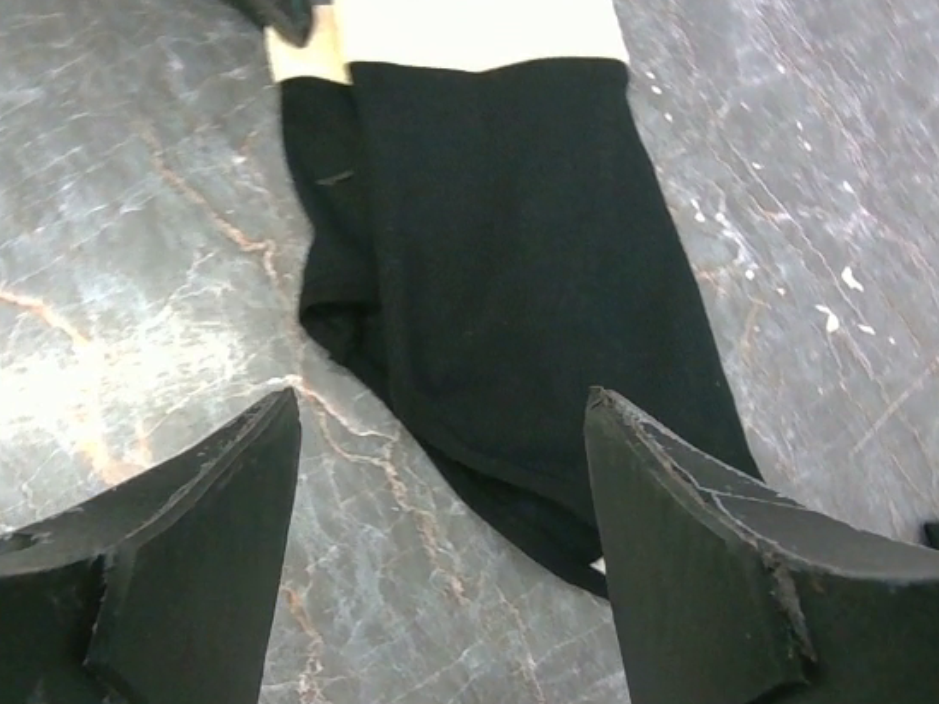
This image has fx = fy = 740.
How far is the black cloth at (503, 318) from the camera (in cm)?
26.7
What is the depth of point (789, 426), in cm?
29.0
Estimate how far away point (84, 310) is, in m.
0.233
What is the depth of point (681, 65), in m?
0.330
